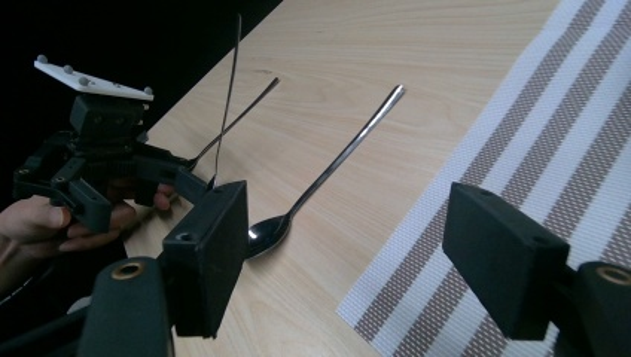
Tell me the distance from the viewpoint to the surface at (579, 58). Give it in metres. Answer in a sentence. The distance between the lens and the surface at (579, 58) is 0.188 meters.
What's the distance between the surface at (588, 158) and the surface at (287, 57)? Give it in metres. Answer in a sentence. The vector from the surface at (588, 158) to the surface at (287, 57) has a length of 0.350 meters.
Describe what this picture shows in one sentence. A black gripper's jaws are seen over a light wooden table with a metal spoon and a striped placemat, while at the left a hand is near another black device and more thin metal utensils.
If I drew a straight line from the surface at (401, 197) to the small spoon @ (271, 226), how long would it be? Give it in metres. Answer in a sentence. As the crow flies, the surface at (401, 197) to the small spoon @ (271, 226) is 0.090 meters.
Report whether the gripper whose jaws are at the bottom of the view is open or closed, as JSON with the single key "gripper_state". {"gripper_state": "open"}
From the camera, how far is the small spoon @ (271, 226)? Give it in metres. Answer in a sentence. The small spoon @ (271, 226) has a depth from the camera of 0.225 meters.
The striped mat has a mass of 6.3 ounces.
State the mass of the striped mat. 6.3 ounces
